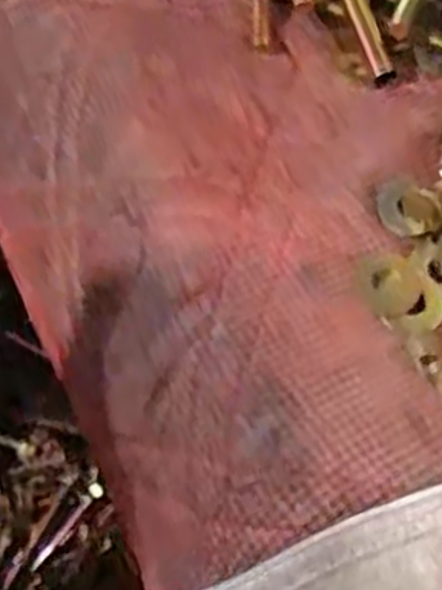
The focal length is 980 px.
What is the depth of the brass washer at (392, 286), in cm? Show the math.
Edge pixels: (393, 253), (392, 320)
True size ≈ 2.4 cm
Size in pixels = √((393 − 392)² + (320 − 253)²) = 67 px
Depth = focal length × true size ÷ size in pixels = 980 × 2.4 ÷ 67 = 35.1 cm
